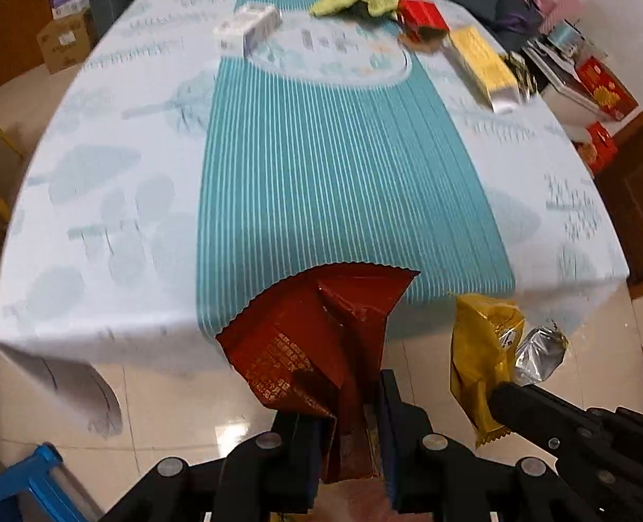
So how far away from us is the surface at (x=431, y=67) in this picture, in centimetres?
33.8 centimetres.
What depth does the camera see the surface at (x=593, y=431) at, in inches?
3.0 inches.
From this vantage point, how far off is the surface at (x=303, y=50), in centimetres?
30.3 centimetres.
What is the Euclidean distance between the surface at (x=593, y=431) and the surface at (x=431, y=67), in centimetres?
40.6 centimetres.
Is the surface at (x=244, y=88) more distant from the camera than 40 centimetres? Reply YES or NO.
NO.
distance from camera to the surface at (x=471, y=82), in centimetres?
34.5 centimetres.
